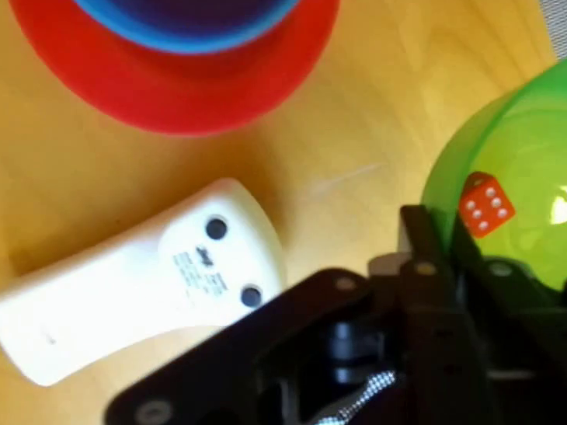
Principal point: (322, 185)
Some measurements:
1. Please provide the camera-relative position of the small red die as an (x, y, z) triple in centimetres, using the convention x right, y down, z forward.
5.6, 0.7, 19.6
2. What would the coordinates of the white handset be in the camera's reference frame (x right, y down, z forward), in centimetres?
-7.2, 4.3, 24.8
